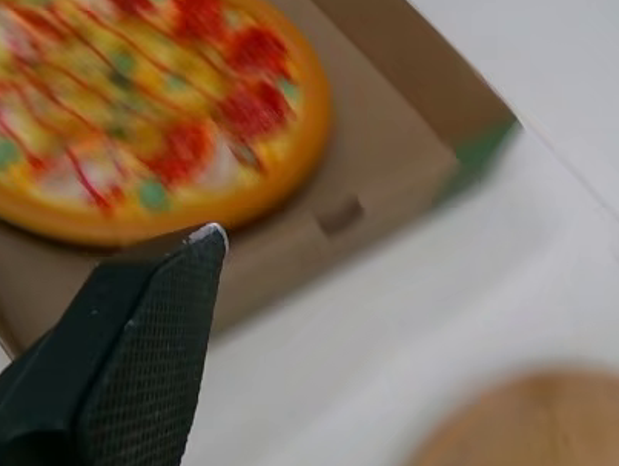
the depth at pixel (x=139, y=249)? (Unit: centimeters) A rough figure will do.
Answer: ~9 centimeters
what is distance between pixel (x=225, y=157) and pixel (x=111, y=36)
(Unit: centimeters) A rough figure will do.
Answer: ~9 centimeters
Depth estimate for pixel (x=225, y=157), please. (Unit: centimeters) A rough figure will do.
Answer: ~26 centimeters
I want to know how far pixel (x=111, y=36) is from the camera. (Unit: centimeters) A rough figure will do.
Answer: ~29 centimeters
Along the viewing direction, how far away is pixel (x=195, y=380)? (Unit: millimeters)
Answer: ~93 millimeters
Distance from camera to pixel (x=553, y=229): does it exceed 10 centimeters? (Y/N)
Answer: Y
